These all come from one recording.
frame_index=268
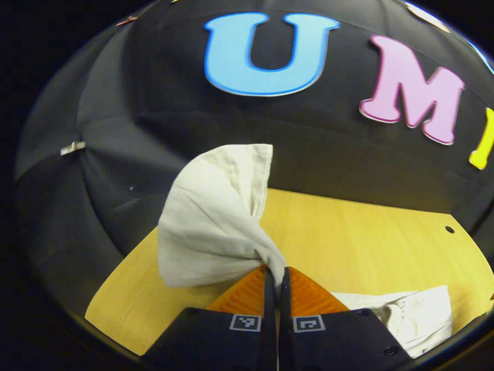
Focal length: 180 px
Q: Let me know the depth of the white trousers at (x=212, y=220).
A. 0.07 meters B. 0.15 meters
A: B
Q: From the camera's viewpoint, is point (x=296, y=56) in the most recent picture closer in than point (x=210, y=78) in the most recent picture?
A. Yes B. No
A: A
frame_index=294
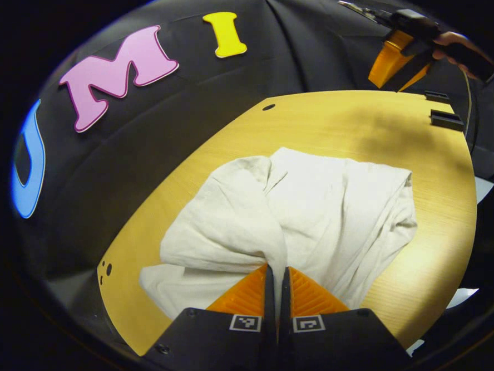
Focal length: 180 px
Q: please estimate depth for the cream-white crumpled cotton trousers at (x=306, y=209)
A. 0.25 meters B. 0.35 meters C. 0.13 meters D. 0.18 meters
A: D
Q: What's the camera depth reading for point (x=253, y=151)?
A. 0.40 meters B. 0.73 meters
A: A
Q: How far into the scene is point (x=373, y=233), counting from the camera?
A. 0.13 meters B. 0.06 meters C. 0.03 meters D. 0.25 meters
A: A
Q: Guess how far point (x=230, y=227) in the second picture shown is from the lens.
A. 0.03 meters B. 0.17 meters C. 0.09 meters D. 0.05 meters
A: B
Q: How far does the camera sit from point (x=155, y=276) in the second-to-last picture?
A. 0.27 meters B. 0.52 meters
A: A
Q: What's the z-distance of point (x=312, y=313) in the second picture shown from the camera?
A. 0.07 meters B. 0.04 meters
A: A
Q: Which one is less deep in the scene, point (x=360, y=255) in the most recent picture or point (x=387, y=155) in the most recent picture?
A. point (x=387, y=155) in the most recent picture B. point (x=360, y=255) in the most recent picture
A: B
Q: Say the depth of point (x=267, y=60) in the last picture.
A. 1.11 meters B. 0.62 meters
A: B
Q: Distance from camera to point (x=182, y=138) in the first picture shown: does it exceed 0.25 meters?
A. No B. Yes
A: B
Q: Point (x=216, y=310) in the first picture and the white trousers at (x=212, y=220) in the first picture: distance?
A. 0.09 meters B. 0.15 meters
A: A
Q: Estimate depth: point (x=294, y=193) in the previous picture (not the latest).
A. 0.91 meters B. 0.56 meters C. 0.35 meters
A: B
